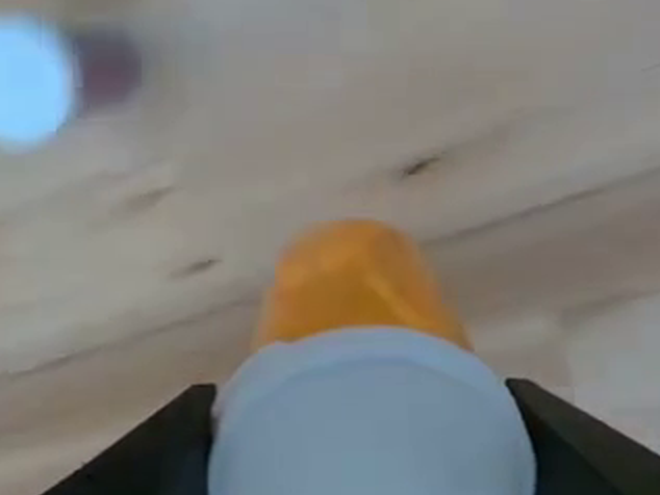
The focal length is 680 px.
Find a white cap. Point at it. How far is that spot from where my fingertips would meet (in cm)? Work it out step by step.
Where the fingertips would meet: at (346, 413), depth ≈ 10.9 cm
White cap: at (373, 452), depth ≈ 8.9 cm
Forward = object depth − fingertip depth = 8.9 − 10.9 = -2.0 cm
Right of the fingertips ≈ 0.2 cm
Down from the fingertips ≈ 0.2 cm
Straight-line distance = √(forward² + right² + down²) = √((-2.0)² + 0.2² + 0.2²) = 2.0 cm
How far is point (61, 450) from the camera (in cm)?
24.8
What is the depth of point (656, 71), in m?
0.182
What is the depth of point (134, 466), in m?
0.075
